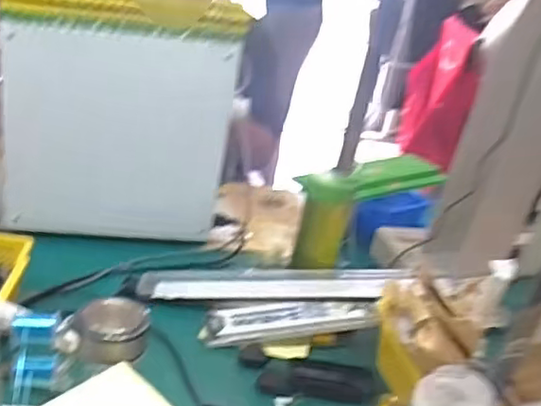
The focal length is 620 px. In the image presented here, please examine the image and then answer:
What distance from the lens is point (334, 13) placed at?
8.845ft

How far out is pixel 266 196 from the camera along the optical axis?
3.891ft

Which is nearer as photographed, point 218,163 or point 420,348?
point 420,348

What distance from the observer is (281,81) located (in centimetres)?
278.5

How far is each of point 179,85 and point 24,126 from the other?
0.817ft

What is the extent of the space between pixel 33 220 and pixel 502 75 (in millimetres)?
737

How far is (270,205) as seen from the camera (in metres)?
1.220

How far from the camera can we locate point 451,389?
36.5 cm

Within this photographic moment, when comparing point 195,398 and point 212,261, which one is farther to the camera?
point 212,261

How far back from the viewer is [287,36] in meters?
2.746

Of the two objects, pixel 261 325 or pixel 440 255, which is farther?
pixel 440 255

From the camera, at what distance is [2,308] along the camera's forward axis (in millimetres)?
421

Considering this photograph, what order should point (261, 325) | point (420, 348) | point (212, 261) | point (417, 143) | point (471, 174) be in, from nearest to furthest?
point (420, 348)
point (261, 325)
point (471, 174)
point (212, 261)
point (417, 143)

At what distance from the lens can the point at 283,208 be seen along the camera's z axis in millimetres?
1237

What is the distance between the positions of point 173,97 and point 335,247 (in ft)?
1.098

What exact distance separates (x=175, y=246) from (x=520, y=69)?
0.574m

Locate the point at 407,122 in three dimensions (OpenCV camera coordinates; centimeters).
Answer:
(56.7, -32.8, 287.2)

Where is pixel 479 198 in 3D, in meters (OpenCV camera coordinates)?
(0.283, 0.000, 0.929)

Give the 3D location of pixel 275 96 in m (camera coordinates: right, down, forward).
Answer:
(0.006, -0.451, 2.815)

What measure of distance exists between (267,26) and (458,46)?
0.753 meters

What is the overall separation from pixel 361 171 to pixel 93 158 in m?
0.523

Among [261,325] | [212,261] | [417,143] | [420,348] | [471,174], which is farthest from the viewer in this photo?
[417,143]

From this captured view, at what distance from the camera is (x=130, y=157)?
3.286 feet
